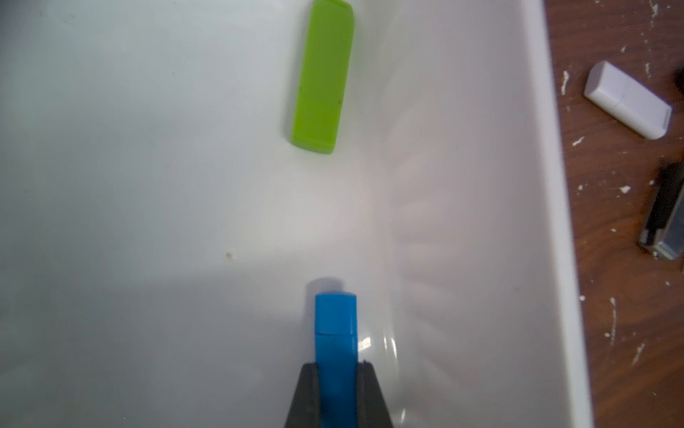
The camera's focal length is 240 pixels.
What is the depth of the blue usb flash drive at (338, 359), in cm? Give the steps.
Physical span ≈ 1.5 cm
Edges: (316, 360), (357, 359)
Apparent span = √((357 - 316)² + (360 - 359)²) = 41 px
Distance from the camera = focal length × physical span / apparent span = 240 × 1.5 / 41 = 8.8 cm
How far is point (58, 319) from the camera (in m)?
0.084
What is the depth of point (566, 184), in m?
0.138
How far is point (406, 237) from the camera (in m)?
0.100
